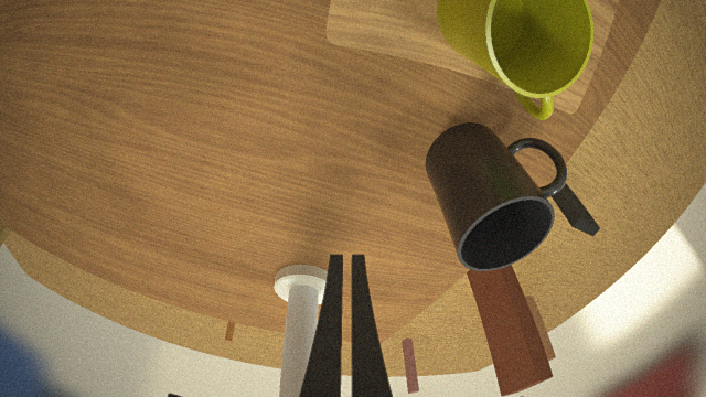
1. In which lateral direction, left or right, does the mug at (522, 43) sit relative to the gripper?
right
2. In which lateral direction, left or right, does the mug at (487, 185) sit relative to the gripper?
right
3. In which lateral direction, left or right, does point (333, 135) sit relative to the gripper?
left
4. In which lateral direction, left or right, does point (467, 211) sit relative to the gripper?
right
